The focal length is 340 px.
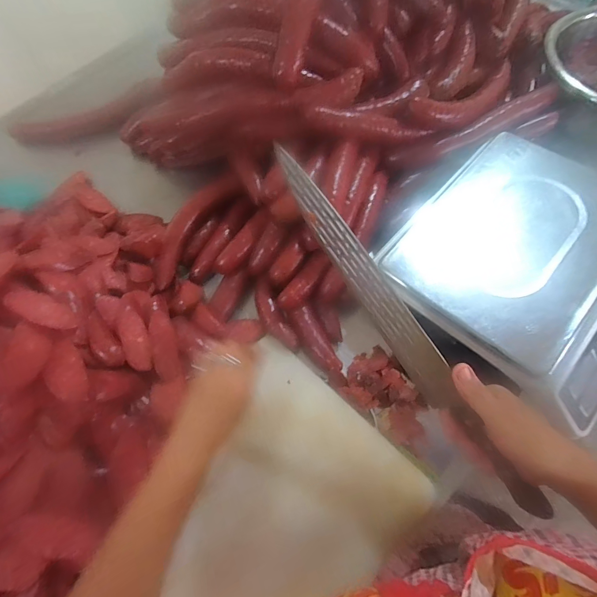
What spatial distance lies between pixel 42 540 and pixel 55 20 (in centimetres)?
254.3

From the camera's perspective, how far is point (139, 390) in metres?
0.413

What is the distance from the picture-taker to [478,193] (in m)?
0.491

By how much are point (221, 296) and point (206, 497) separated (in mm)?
264

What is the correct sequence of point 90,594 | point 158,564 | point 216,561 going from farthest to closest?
point 216,561 > point 158,564 > point 90,594

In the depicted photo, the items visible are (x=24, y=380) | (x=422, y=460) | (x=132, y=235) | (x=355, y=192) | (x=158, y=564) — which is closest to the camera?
(x=158, y=564)

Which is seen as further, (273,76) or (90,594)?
(273,76)

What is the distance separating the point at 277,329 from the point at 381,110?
0.358 meters

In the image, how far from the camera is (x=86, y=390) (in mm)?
371

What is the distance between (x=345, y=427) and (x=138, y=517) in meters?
0.246

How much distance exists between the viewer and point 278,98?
0.472 metres

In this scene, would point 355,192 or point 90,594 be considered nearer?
point 90,594

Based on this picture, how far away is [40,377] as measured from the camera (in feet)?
1.178

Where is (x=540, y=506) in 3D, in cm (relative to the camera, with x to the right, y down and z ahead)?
(23.1, 19.8, 32.2)

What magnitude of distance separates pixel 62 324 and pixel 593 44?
3.088 ft

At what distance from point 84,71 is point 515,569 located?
1248mm

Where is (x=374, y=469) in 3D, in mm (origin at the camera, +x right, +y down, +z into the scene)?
(93, 209, 412)

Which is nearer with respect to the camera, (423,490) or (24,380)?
(24,380)

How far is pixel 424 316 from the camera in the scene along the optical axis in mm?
436

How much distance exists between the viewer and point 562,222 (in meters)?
0.456

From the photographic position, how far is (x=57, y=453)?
1.211 feet

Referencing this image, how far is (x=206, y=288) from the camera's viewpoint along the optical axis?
1.832ft

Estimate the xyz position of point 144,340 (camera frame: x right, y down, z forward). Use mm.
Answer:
(-193, 53, 422)
